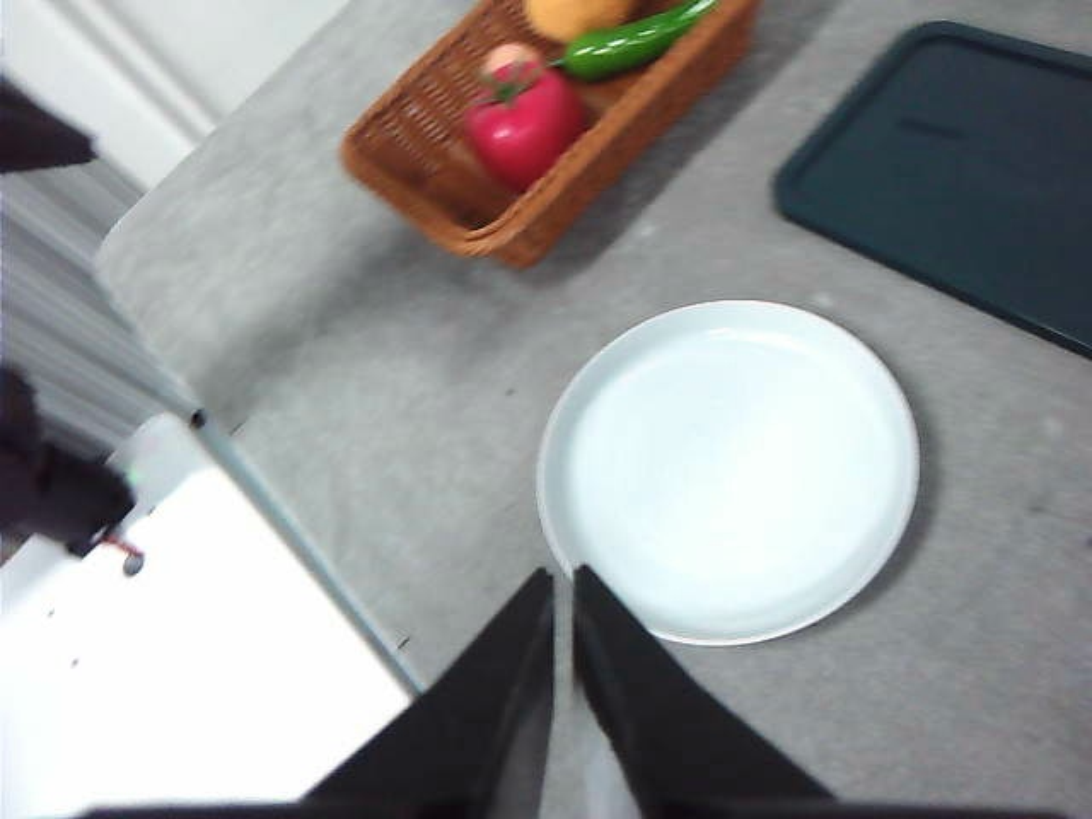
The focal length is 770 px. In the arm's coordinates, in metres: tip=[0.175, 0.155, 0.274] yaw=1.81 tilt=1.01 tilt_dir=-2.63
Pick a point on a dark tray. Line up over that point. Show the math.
Dark tray: pixel (949, 169)
Spot straight below the gripper: (795, 794)
Offset right in the picture ≈ 0.131 m
Offset up in the picture ≈ 0.302 m
Picture right, in the arm's axes = (cos(yaw), sin(yaw)) = (cos(1.81), sin(1.81)) = (-0.237, 0.972)
Picture up, in the arm's axes = (-sin(yaw), cos(yaw)) = (-0.972, -0.237)
Move = offset right · picture right + offset up · picture up = 0.131 · (-0.237, 0.972) + 0.302 · (-0.972, -0.237) = (-0.325, 0.056) m
Target = tip + move = (0.175, 0.155) + (-0.325, 0.056) = (-0.150, 0.211) m
Length of the move = √((-0.325)² + 0.056²) = 0.330 m
Already lined up (within 0.02 m)? 0.330 ≥ 0.02, so no
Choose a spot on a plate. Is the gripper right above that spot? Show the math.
Plate: pixel (729, 453)
Spot straight below the gripper: (795, 794)
Offset right in the picture ≈ -0.007 m
Offset up in the picture ≈ 0.157 m
Picture right, in the arm's axes = (cos(yaw), sin(yaw)) = (cos(1.81), sin(1.81)) = (-0.237, 0.972)
Picture up, in the arm's axes = (-sin(yaw), cos(yaw)) = (-0.972, -0.237)
Move = offset right · picture right + offset up · picture up = -0.007 · (-0.237, 0.972) + 0.157 · (-0.972, -0.237) = (-0.151, -0.044) m
Target = tip + move = (0.175, 0.155) + (-0.151, -0.044) = (0.024, 0.111) m
Length of the move = √((-0.151)² + (-0.044)²) = 0.157 m
Lined up (within 0.02 m)? 0.157 ≥ 0.02, so no
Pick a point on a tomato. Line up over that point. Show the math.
Tomato: pixel (533, 118)
Spot straight below the gripper: (795, 794)
Offset right in the picture ≈ -0.086 m
Offset up in the picture ≈ 0.361 m
Picture right, in the arm's axes = (cos(yaw), sin(yaw)) = (cos(1.81), sin(1.81)) = (-0.237, 0.972)
Picture up, in the arm's axes = (-sin(yaw), cos(yaw)) = (-0.972, -0.237)
Move = offset right · picture right + offset up · picture up = -0.086 · (-0.237, 0.972) + 0.361 · (-0.972, -0.237) = (-0.331, -0.169) m
Target = tip + move = (0.175, 0.155) + (-0.331, -0.169) = (-0.156, -0.014) m
Length of the move = √((-0.331)² + (-0.169)²) = 0.372 m
Already lined up (within 0.02 m)? 0.372 ≥ 0.02, so no
